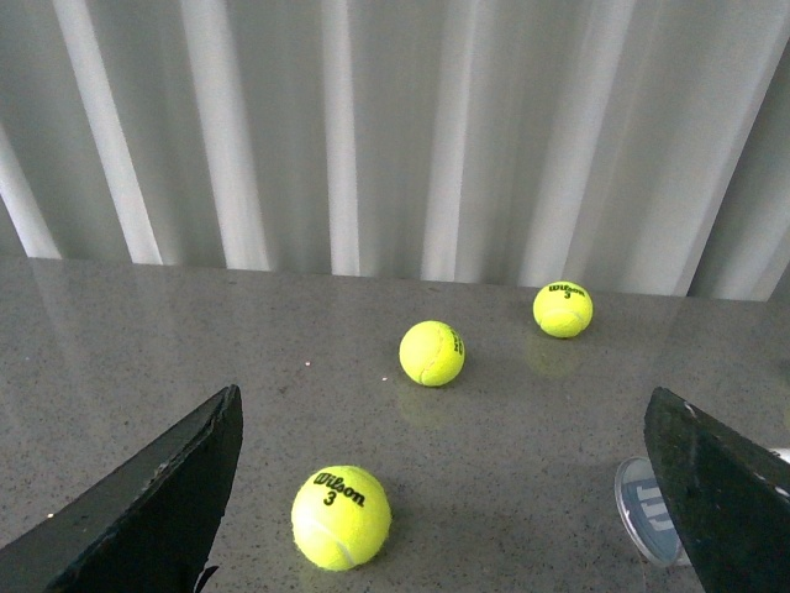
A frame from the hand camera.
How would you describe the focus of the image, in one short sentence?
The image is generally sharp, with the printed lettering in the foreground clearly legible.
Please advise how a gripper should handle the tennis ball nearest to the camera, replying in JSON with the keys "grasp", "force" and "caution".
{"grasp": "close the fingers on opposite sides of the ball at its widest part", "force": "moderate", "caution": "centre the ball between the fingers so that it does not roll away"}
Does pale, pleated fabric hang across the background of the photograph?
Yes, it does.
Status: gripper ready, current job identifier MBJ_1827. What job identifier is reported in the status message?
MBJ_1827
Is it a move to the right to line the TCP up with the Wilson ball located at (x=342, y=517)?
No
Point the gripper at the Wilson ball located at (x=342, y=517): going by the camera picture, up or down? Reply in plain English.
Nudge it down.
